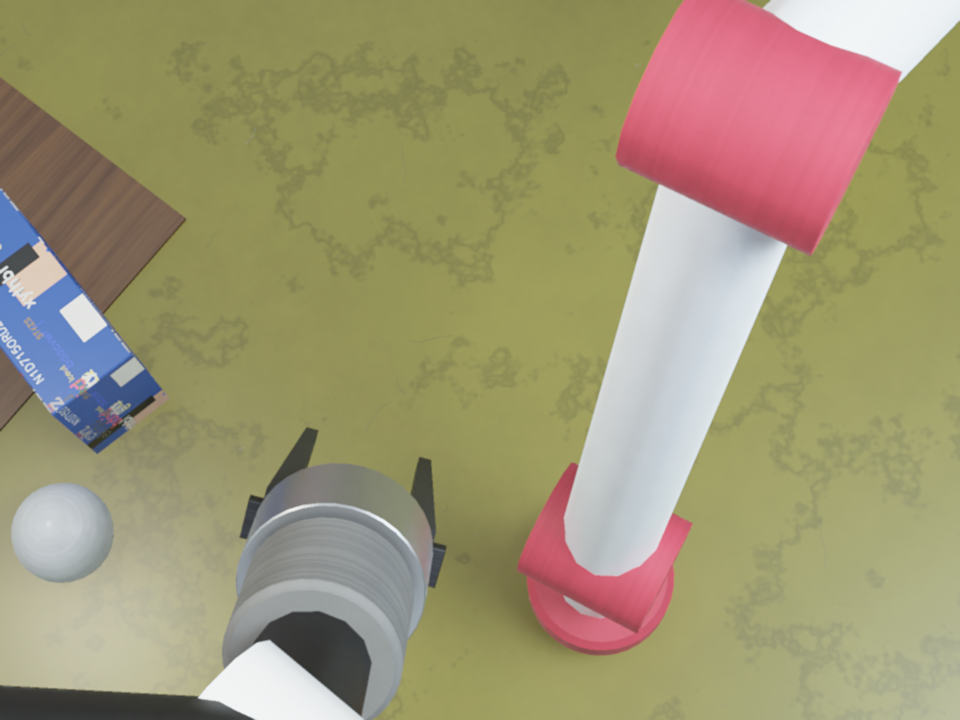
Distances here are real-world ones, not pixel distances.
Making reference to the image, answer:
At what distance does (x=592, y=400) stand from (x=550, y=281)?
79 millimetres

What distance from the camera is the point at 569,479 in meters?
0.828

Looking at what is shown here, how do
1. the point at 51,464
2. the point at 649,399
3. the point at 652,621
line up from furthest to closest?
the point at 51,464 > the point at 652,621 > the point at 649,399

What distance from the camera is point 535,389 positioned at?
3.268 ft

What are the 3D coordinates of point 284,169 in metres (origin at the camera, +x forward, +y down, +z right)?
(1.043, -0.119, -0.122)

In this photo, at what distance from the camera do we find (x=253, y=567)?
68.6 cm

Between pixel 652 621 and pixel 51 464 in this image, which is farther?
pixel 51 464

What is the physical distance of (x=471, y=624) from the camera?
959 millimetres

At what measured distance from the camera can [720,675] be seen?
94.5cm

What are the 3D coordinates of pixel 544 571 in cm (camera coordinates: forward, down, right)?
(82.7, 10.4, 3.2)

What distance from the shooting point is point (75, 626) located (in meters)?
0.968

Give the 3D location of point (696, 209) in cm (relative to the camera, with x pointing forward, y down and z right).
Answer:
(53.7, -4.8, 6.9)

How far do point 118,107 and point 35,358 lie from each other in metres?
0.217

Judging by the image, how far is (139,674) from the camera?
0.959 m

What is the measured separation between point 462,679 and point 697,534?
0.158 metres

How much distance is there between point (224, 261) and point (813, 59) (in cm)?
58.8

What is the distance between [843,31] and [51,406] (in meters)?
0.537

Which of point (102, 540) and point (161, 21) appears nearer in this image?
point (102, 540)

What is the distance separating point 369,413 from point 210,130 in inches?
8.34

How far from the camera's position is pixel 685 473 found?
2.381 feet

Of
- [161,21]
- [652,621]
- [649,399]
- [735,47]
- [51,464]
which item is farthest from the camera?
[161,21]

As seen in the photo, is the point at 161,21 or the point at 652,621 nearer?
the point at 652,621

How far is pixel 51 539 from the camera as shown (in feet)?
3.040
